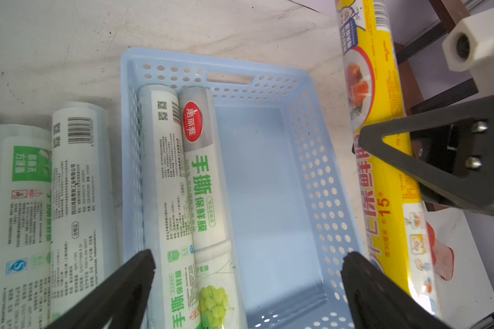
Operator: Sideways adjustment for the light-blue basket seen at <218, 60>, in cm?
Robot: Close to 4.1 centimeters left.
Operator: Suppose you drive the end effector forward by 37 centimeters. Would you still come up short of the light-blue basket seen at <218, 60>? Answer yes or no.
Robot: no
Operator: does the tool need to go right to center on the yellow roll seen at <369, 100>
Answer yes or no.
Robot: yes
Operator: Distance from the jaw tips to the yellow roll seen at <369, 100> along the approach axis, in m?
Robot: Around 0.105 meters forward.
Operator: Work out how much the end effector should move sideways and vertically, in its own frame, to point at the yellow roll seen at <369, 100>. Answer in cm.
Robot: The gripper should go 10.1 centimeters right and 4.9 centimeters up.
